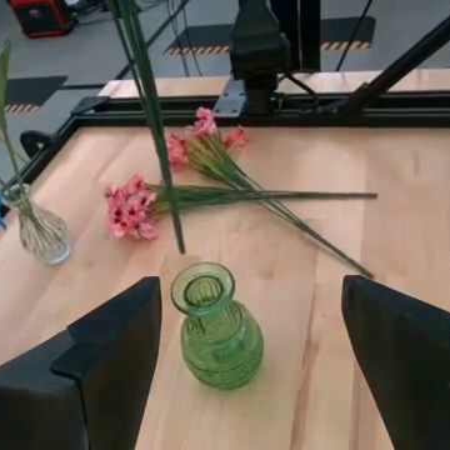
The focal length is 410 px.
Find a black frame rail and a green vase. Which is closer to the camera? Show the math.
Black frame rail: pixel (371, 106), depth ≈ 66.1 cm
Green vase: pixel (221, 331), depth ≈ 33.3 cm
Depths: 33.3 < 66.1
Closer to the camera: green vase
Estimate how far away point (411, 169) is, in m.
0.557
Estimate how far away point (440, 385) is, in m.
0.067
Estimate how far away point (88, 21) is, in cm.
413.5
